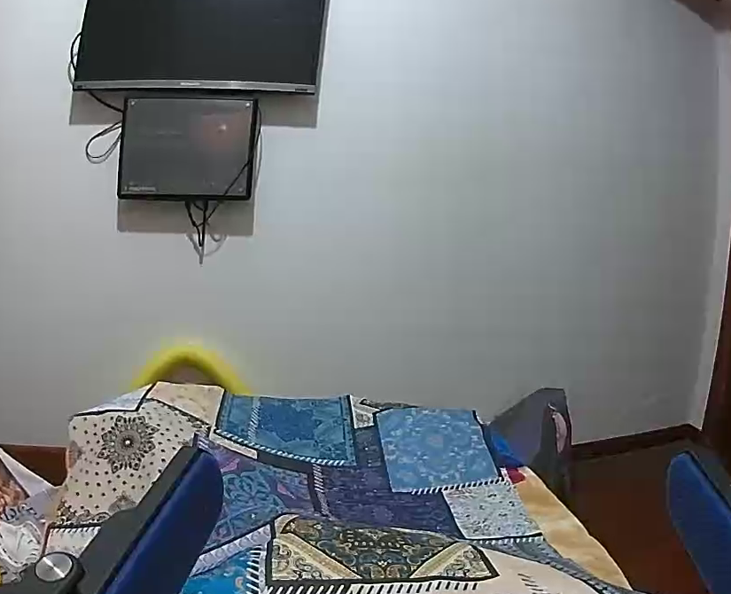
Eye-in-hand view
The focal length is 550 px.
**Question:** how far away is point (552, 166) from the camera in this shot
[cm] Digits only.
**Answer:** 173.7

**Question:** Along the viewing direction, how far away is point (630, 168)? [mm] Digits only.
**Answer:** 1808

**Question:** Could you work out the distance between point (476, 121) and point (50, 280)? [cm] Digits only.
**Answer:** 141.7

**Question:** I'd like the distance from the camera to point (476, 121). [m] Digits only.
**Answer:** 1.656

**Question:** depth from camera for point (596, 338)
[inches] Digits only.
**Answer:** 74.9

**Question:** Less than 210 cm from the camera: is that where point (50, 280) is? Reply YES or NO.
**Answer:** YES

